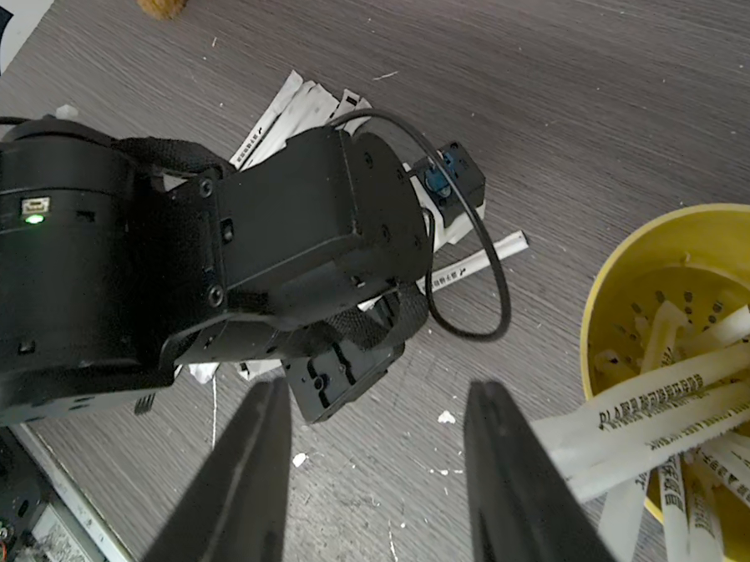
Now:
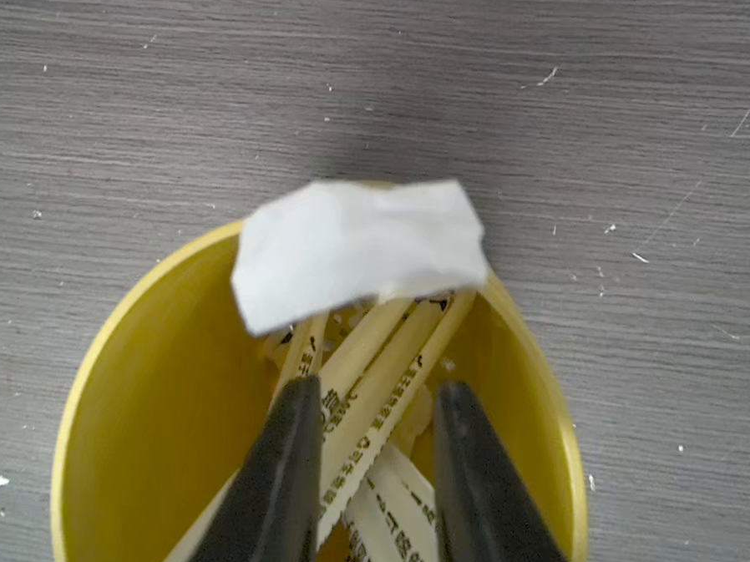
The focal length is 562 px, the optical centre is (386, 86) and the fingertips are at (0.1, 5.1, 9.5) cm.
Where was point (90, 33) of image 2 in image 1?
[509, 103]
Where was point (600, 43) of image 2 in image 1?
out of view
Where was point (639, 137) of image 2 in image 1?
out of view
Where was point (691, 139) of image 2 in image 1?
out of view
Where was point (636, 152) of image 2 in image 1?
out of view
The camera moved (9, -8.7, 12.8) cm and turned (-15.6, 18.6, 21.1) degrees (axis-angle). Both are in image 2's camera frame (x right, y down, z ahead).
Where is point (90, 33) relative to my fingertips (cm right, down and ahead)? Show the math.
In image 1: (509, 103)
Lens distortion: small
With the camera's turn undone = (509, 103) rotated by (15.6, -18.6, -21.1) degrees = (297, -63)
Parallax in x = 297 - 90 = 207 px
Pixels from centre = 297 - 386 = -89 px
Depth = (focal length * move right - pixels from centre * move ahead) / parallax = (562 * 9 - (-89) * 12.8) / 207 = (5058 - (-1139.2)) / 207 = 6197.2 / 207 = 29.9 cm
Right of the camera ~ -15.6 cm
Down from the camera ~ -2.6 cm
Offset = (right, down, depth) - fingertips = (-15.6, -2.6, 29.9) - (0.1, 5.1, 9.5) = (-15.7, -7.7, 20.4) cm
Would closing now pinch that exact spot? no
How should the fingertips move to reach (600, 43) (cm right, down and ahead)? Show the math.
In image 1: out of view, so can't triangulate
Depth ~ 27.2 cm
Right of the camera = (x - centre x) * depth / focal length = (600 - 386) * 27.2 / 562 = 10.4 cm
Down from the camera = (y - centre y) * depth / focal length = (43 - 86) * 27.2 / 562 = -2.1 cm
Offset = (right, down, depth) - fingertips = (10.4, -2.1, 27.2) - (0.1, 5.1, 9.5) = (10.3, -7.2, 17.7) cm
Would closing now pinch that exact spot? no
